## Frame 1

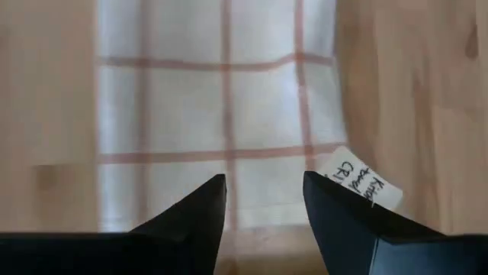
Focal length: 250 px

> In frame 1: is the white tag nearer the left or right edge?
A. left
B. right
B
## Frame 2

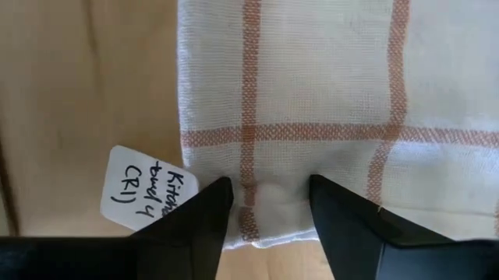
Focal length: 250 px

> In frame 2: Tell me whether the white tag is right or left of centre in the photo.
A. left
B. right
A
